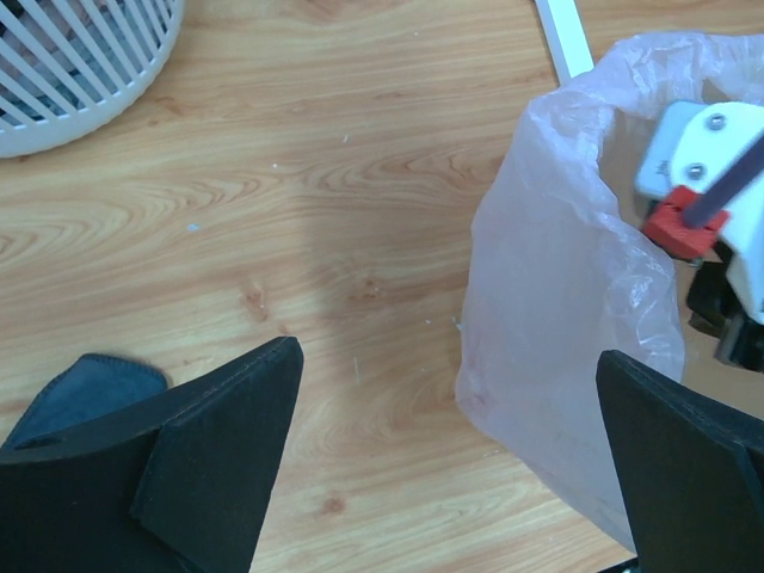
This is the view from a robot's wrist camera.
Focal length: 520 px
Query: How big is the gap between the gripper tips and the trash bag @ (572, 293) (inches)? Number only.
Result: 2.8
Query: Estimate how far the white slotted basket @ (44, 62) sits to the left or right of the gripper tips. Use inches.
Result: 9.4 left
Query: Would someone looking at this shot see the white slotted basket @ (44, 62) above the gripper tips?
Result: yes
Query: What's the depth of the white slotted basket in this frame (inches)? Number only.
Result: 11.7
